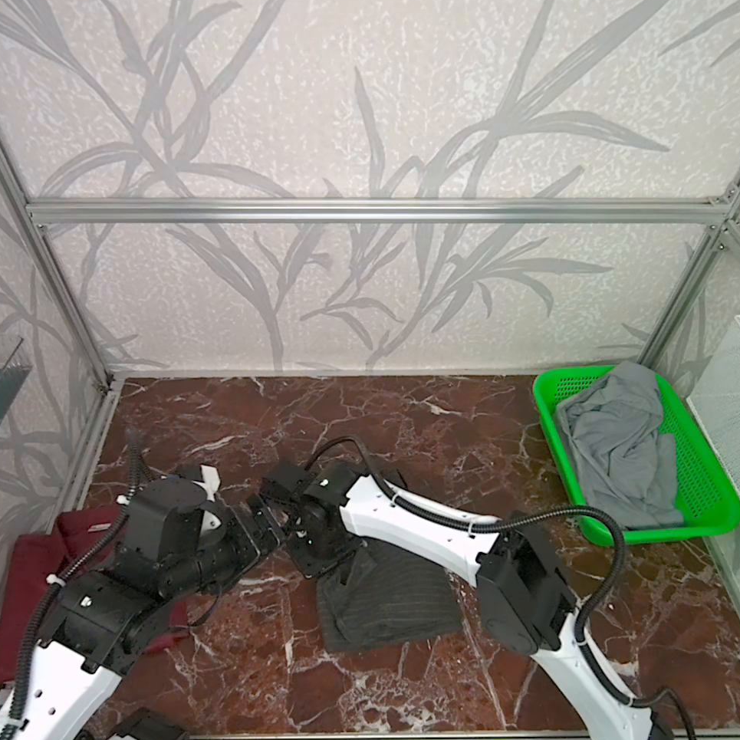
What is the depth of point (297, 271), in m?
1.10
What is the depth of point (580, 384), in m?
1.15
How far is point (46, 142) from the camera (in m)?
0.90
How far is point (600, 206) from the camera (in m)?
0.97
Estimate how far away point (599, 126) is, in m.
0.89
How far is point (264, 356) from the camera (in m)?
1.26
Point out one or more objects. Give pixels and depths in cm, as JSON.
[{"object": "aluminium cage frame", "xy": [36, 215], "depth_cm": 96.3}]
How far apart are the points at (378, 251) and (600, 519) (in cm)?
69.1
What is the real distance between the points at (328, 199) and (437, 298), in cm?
30.7
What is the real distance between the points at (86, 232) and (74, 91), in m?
0.24
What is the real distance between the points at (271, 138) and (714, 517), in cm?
97.3
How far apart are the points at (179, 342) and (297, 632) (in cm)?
67.5
